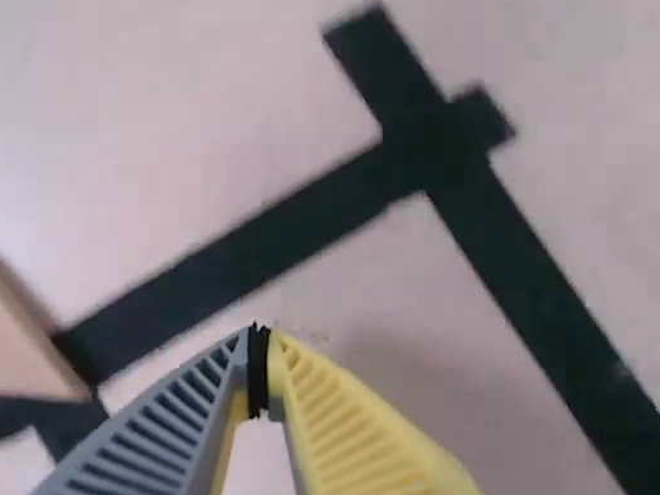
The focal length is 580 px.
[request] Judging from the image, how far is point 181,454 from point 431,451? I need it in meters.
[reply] The 3D distance between point 181,454 and point 431,451 comes to 0.04 meters.
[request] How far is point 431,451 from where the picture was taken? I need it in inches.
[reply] Seen from the camera, point 431,451 lies at a depth of 4 inches.
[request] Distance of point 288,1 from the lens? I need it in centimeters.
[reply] Relative to the camera, point 288,1 sits at a depth of 15 centimeters.
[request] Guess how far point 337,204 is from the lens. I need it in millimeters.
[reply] Point 337,204 lies at roughly 144 millimeters from the camera.
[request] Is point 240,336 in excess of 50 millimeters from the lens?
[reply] Yep.
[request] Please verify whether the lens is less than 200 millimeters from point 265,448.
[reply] Yep.
